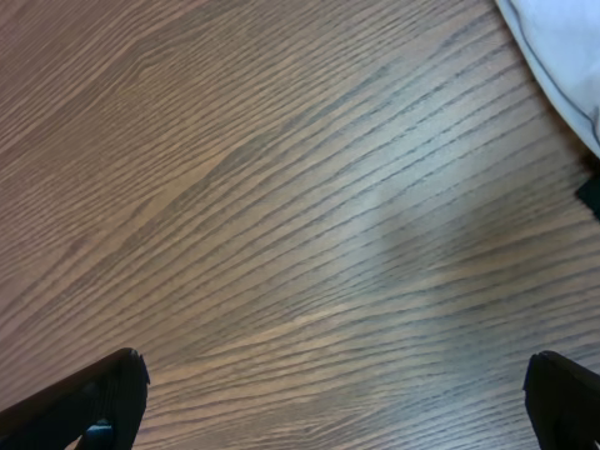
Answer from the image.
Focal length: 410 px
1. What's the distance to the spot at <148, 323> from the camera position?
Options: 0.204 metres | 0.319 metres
0.319 metres
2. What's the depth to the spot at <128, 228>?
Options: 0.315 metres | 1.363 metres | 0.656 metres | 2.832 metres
0.315 metres
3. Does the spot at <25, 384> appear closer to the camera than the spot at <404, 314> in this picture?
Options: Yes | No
No
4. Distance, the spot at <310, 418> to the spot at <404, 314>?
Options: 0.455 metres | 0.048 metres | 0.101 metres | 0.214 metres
0.101 metres
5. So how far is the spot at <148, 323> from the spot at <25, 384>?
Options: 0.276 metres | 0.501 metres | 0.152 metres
0.152 metres
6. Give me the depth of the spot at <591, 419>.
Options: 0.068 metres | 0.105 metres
0.068 metres
